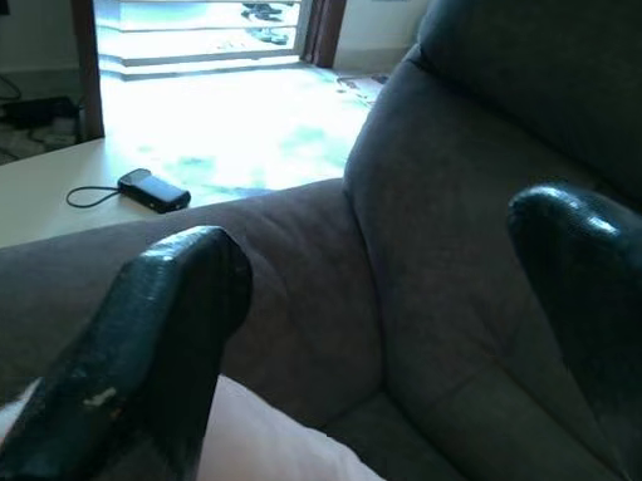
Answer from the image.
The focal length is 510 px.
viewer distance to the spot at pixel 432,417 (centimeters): 52.4
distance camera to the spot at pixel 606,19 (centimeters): 40.4
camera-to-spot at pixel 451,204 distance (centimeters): 49.8
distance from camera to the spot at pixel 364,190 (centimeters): 57.2
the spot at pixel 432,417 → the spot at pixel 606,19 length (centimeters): 40.1
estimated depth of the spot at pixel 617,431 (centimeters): 7.3
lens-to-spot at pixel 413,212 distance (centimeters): 52.4
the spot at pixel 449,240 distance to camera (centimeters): 49.6
